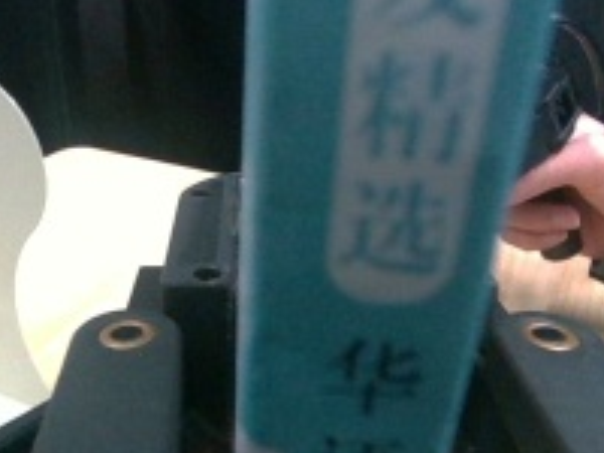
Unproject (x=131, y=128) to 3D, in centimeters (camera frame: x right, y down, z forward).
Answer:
(-41.2, -23.7, 154.2)

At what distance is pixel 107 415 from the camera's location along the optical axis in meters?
0.060

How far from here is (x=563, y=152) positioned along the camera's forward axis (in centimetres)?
34.4

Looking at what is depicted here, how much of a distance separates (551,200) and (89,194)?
14.28 inches

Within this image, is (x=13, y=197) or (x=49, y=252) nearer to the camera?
(x=13, y=197)

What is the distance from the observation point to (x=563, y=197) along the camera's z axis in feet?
1.214

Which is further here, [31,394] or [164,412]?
[31,394]

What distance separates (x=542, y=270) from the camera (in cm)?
48.2

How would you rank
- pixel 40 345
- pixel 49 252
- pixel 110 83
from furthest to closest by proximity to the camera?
pixel 110 83, pixel 49 252, pixel 40 345

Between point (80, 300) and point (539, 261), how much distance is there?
1.065 feet

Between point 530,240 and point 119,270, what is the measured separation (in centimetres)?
26.1

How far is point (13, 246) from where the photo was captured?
0.277 m

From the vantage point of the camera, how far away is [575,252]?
393 mm

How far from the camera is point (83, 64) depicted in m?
1.442

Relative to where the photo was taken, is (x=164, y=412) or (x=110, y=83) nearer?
(x=164, y=412)

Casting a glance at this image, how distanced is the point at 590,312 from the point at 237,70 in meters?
1.108

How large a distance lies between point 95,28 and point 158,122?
0.840 ft

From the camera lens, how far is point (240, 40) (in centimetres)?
139.1

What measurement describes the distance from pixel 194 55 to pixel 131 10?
0.610 ft

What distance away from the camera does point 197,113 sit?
4.885 ft

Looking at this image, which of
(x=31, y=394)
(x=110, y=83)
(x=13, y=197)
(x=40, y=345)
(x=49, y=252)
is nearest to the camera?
(x=13, y=197)

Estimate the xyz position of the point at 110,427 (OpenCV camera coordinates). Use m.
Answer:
(-0.017, 0.018, 0.058)

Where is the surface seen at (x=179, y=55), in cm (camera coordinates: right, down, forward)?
(-27.7, -38.6, 144.9)
